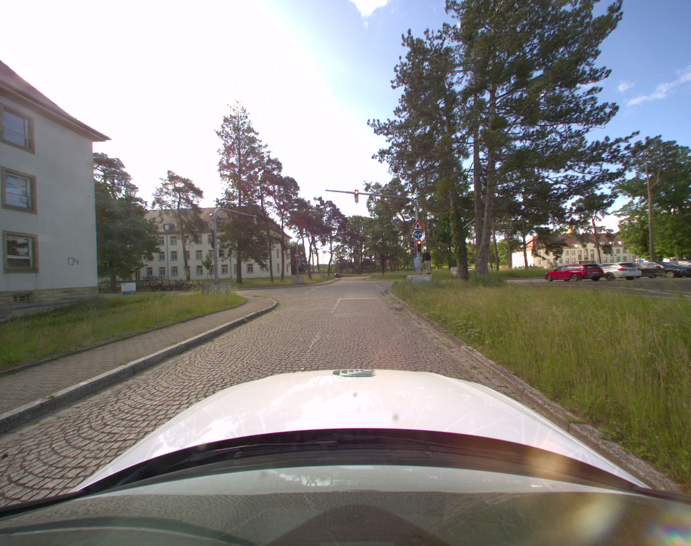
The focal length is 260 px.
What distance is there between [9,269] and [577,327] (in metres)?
24.4

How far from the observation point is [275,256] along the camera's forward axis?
201 feet

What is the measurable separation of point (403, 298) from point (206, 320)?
334 inches

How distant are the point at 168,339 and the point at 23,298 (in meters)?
17.2

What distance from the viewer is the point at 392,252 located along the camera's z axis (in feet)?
160

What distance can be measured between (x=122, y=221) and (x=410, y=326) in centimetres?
3624

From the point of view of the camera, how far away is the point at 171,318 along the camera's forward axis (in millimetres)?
8316

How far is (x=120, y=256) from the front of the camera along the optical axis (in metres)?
33.0

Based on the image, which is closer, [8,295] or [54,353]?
[54,353]

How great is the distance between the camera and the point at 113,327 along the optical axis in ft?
22.8

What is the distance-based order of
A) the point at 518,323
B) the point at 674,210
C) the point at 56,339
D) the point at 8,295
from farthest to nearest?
the point at 674,210, the point at 8,295, the point at 56,339, the point at 518,323

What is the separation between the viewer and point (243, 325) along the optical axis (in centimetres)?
860

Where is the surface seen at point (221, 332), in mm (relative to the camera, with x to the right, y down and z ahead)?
(-3734, 1754, 7494)

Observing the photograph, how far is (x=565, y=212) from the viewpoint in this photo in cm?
1661

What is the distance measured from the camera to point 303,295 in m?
18.7

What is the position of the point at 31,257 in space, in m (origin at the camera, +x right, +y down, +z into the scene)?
(-21.49, -0.96, 17.44)

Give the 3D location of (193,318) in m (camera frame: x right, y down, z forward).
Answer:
(-5.35, 1.59, 8.82)

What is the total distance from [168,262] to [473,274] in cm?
6617

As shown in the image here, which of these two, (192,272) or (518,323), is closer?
(518,323)

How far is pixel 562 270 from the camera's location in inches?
874

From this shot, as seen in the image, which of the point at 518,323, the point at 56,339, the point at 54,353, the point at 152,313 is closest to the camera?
the point at 518,323

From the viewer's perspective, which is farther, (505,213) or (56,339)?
(505,213)

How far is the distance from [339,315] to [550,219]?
18.9m
